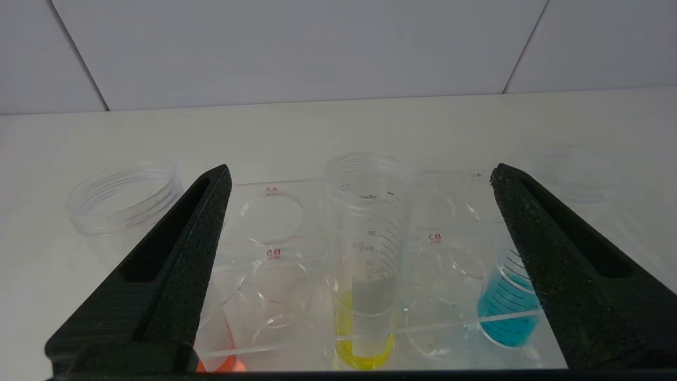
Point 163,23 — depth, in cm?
Depth: 32.8 centimeters.
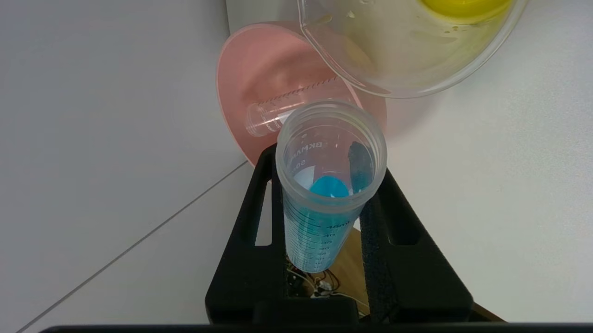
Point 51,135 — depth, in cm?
Depth: 22.4 centimeters.
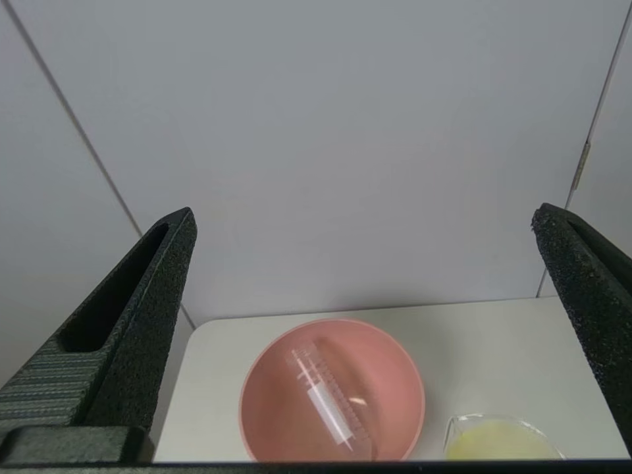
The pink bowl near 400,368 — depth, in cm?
Depth: 36.8 centimeters.
